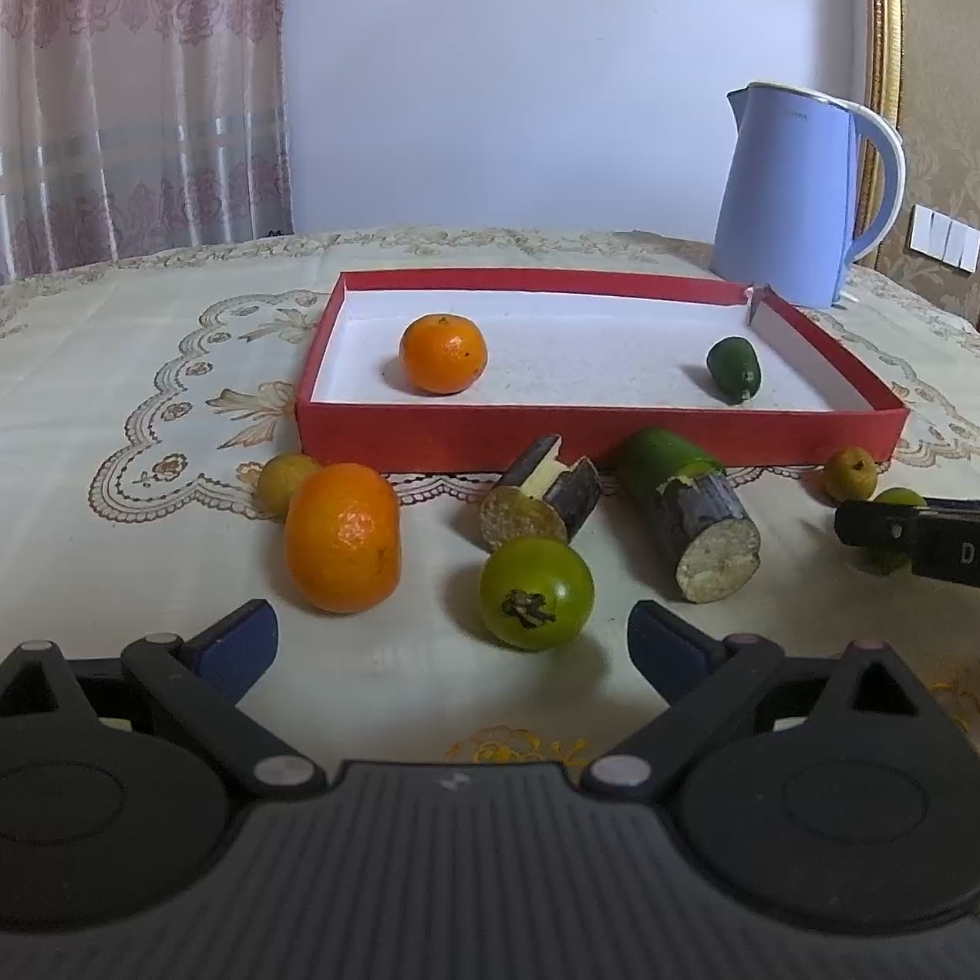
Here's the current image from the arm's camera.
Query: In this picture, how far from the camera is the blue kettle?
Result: about 46.9 centimetres
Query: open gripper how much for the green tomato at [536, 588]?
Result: about 3.3 centimetres
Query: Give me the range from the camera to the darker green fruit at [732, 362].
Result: about 29.4 centimetres
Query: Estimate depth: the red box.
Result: about 33.2 centimetres
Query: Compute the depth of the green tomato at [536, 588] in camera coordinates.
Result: about 15.1 centimetres
